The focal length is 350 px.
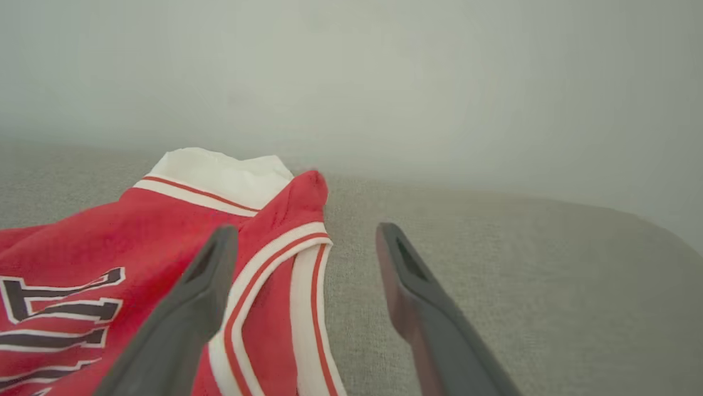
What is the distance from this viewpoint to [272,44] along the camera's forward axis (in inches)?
15.39

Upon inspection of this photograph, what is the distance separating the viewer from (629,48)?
0.384 meters

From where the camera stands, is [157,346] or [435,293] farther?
[435,293]

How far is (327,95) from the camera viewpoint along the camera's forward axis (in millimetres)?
421

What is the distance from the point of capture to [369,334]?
19.7 cm

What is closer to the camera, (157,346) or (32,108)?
(157,346)

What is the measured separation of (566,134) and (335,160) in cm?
28.0

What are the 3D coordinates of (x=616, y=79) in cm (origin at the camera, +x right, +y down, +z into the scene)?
(28.6, -12.7, 40.1)

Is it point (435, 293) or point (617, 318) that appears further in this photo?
point (617, 318)

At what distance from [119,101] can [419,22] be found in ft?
1.243

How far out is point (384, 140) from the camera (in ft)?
1.479

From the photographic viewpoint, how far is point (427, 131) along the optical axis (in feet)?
1.453

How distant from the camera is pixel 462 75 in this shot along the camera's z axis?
1.331ft

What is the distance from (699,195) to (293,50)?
1.806 ft

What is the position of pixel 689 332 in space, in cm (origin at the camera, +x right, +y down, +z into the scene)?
(21.8, 8.7, 22.5)

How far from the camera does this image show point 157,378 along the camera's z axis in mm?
57

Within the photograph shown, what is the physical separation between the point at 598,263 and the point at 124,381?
12.36 inches
